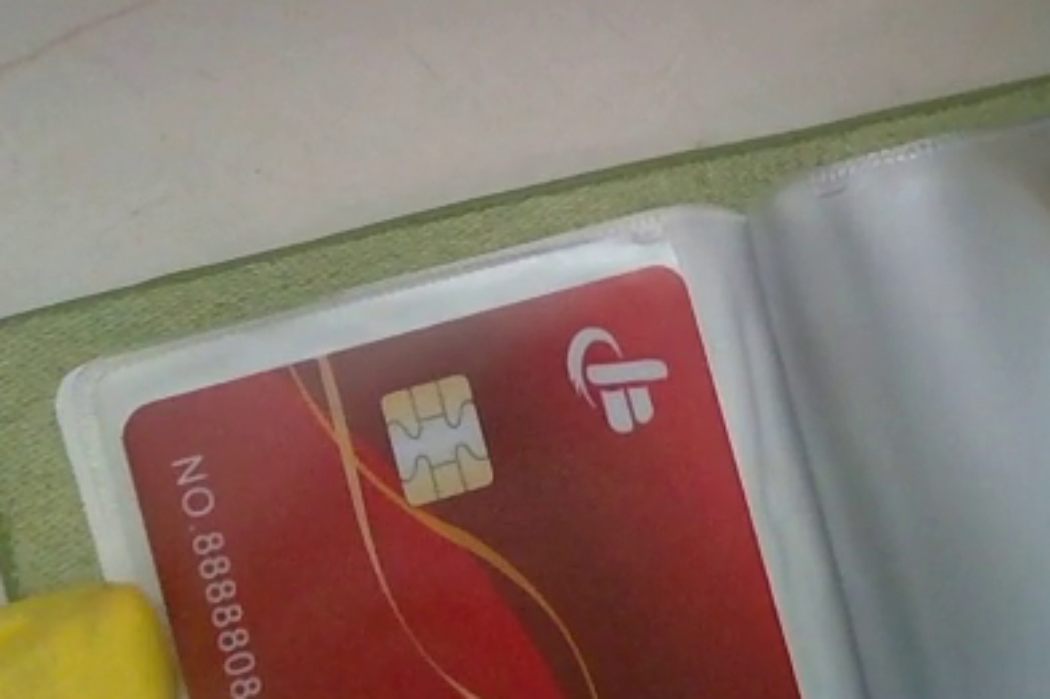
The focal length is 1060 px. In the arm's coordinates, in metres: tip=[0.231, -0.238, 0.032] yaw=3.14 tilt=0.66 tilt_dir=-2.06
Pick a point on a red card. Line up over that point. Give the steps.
Red card: pixel (478, 630)
Going straight down, the gripper lands at: (642, 606)
Offset right in the picture ≈ -0.017 m
Offset up in the picture ≈ -0.001 m
Picture right, in the arm's axes = (cos(yaw), sin(yaw)) = (cos(3.14), sin(3.14)) = (-1.000, 0.002)
Picture up, in the arm's axes = (-sin(yaw), cos(yaw)) = (-0.002, -1.000)
Move = offset right · picture right + offset up · picture up = -0.017 · (-1.000, 0.002) + (-0.001) · (-0.002, -1.000) = (0.017, 0.001) m
New position = tip + move = (0.231, -0.238) + (0.017, 0.001) = (0.248, -0.237) m
Length of the move = √(0.017² + 0.001²) = 0.017 m
Lined up to begin with (within 0.02 m)? 0.017 < 0.02, so yes
